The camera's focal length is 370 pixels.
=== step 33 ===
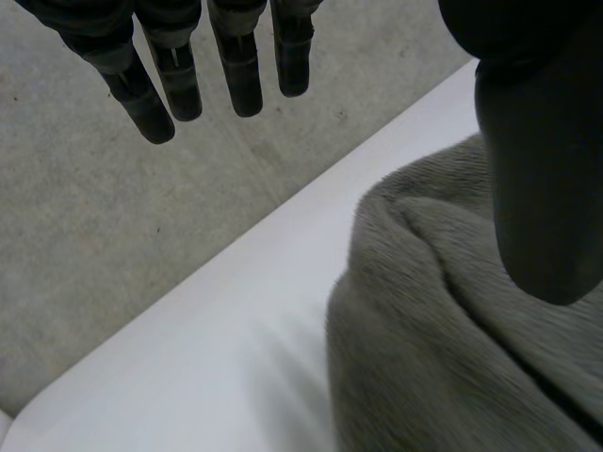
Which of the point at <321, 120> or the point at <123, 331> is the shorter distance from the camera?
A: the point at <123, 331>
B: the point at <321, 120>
A
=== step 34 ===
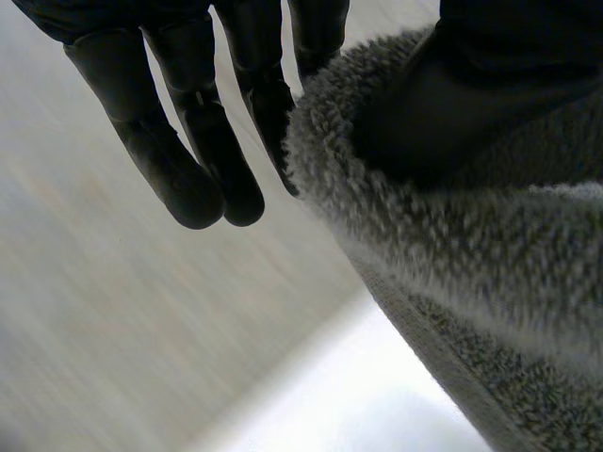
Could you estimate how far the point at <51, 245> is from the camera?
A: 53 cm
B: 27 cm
A
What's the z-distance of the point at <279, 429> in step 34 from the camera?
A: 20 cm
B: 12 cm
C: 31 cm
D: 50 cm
D
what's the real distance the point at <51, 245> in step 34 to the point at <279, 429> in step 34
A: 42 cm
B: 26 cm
A
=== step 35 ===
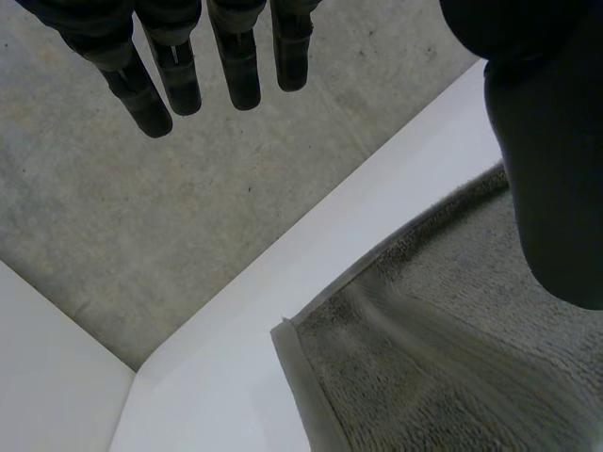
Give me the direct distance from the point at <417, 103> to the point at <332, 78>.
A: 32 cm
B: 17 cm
B
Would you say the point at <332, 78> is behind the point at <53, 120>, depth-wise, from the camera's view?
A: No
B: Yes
B
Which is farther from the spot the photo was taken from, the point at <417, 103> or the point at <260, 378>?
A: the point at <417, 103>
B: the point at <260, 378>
A
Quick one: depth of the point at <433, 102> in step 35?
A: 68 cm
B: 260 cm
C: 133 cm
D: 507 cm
A
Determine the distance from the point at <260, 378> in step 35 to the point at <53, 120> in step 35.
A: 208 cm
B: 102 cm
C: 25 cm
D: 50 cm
D
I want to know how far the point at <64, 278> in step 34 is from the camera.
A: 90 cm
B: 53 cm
B
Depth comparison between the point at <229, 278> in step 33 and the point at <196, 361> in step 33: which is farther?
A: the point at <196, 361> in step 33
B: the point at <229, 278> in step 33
B
